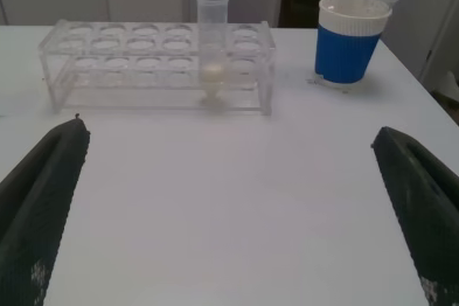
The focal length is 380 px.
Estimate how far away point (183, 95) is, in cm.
42.6
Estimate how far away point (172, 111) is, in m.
0.414
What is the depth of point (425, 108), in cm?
42.6
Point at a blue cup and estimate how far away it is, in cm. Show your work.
Pixel: (350, 48)
Edge pixels: (318, 38), (376, 43)
Apparent size = sqrt((376 - 318)^2 + (43 - 38)^2) = 58 px
Physical size ≈ 6.3 cm
Depth = focal length * physical size / apparent size = 380 * 6.3 / 58 = 41.3 cm
